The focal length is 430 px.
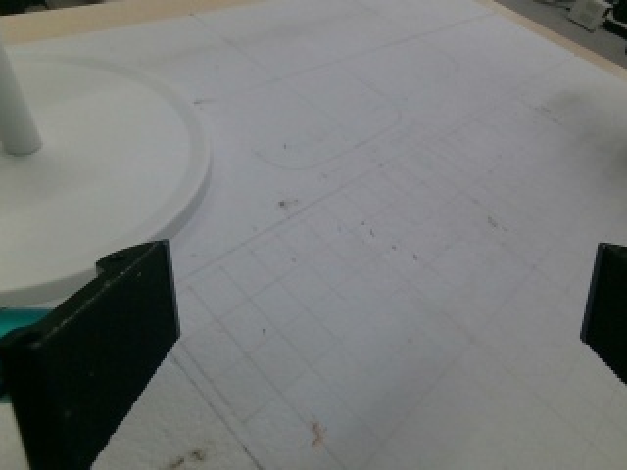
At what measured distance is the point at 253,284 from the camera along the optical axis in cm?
23.0

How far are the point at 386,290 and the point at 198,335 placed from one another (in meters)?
0.104

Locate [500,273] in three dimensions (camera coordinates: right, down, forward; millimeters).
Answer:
(119, 24, 263)

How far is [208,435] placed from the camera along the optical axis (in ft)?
0.587

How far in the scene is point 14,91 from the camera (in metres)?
0.229

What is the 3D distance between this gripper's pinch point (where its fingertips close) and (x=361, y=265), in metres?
0.138

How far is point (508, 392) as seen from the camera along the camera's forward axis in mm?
211

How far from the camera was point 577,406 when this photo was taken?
212 millimetres

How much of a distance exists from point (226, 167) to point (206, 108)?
0.216 feet

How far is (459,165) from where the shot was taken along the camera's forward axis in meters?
0.329

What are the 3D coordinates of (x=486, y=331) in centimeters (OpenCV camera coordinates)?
(9.7, 5.4, 23.3)

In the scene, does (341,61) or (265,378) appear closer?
(265,378)

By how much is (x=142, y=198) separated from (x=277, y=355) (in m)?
0.117

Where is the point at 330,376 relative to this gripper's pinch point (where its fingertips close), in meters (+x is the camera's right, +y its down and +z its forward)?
(-0.008, 0.060, 0.090)

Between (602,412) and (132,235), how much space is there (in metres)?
0.262

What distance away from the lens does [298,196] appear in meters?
0.278

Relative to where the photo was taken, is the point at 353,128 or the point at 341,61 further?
the point at 341,61

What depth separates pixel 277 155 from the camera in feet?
0.986

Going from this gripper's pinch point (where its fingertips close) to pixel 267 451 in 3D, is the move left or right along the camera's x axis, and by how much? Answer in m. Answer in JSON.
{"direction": "left", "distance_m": 0.035}

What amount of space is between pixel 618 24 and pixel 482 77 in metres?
2.943

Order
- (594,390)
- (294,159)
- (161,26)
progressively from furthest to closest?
(161,26)
(294,159)
(594,390)

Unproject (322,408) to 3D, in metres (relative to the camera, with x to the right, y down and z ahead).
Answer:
(0.004, 0.079, 0.193)

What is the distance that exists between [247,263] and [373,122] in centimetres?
17.6

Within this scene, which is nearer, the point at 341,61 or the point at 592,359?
the point at 592,359

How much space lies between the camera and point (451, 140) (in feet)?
1.150

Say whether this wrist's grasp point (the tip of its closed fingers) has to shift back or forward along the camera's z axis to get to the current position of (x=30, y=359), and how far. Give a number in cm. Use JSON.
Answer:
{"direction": "back", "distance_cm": 5.6}

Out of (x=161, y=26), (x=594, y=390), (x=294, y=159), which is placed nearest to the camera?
(x=594, y=390)
